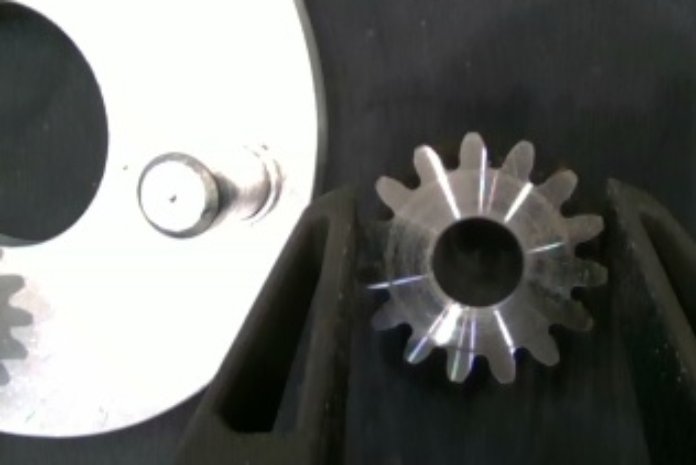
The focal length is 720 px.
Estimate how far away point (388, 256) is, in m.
0.121
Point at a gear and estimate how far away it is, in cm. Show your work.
Pixel: (483, 230)
Endpoints: (383, 254), (594, 263)
Size in the image = √((594 − 383)² + (263 − 254)²) = 211 px
True size ≈ 3.5 cm
Distance from the camera = focal length × true size ÷ size in the image = 720 × 3.5 ÷ 211 = 11.9 cm
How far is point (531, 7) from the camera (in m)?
0.131
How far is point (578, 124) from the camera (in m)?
0.133
